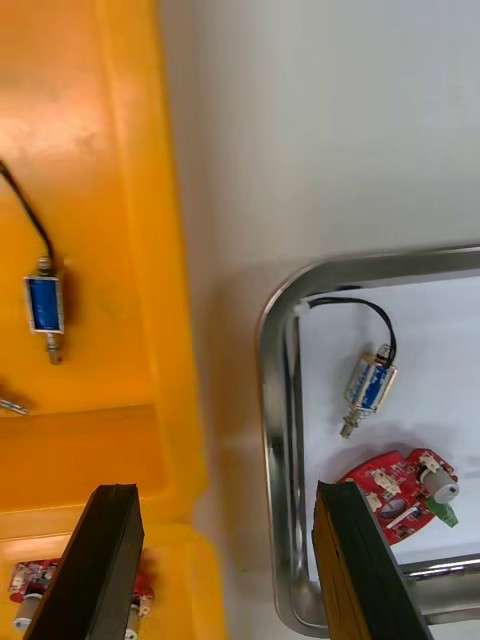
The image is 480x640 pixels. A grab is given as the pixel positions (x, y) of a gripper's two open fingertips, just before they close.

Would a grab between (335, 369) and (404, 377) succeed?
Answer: Yes

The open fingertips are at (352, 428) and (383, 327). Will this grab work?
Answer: No

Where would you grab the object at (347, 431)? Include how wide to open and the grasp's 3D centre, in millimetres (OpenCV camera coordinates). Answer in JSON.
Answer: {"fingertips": [[335, 378], [395, 391]], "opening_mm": 38, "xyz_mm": [78, 43, 225]}

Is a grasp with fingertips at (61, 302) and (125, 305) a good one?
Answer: No

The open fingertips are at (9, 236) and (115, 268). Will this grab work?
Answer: No

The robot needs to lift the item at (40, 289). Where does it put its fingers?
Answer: [[11, 288], [91, 296]]

